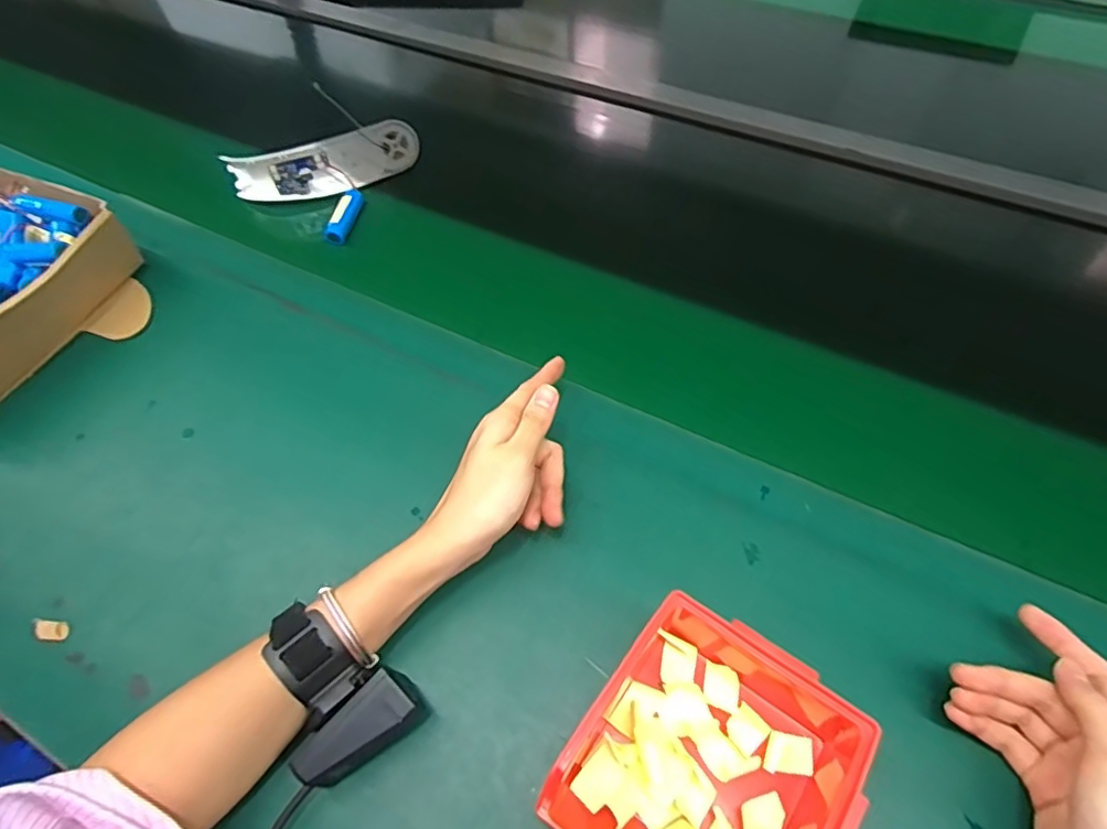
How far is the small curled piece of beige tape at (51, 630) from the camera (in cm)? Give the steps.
Opposite edges: (32, 629), (69, 633)
Real size ≈ 2.5 cm
Size in the image = √((69 − 32)² + (633 − 629)²) = 37 px
Focal length ≈ 630 px
Distance = focal length × real size ÷ size in the image = 630 × 2.5 ÷ 37 = 42.6 cm
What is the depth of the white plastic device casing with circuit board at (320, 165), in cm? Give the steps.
Opposite edges: (233, 185), (420, 144)
Real size ≈ 20.2 cm
Size in the image = √((420 − 233)² + (185 − 144)²) = 191 px
Distance = focal length × real size ÷ size in the image = 630 × 20.2 ÷ 191 = 66.6 cm
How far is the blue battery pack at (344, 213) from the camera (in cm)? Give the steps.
Opposite edges: (357, 190), (331, 242)
Real size ≈ 5.8 cm
Size in the image = √((357 − 331)² + (242 − 190)²) = 58 px
Distance = focal length × real size ÷ size in the image = 630 × 5.8 ÷ 58 = 63.0 cm
